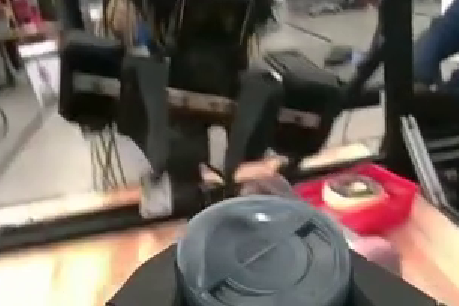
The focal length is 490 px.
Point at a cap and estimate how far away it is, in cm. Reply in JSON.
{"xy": [263, 246], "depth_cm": 8.9}
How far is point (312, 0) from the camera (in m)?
5.33
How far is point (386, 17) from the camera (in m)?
0.71
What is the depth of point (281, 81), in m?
0.33
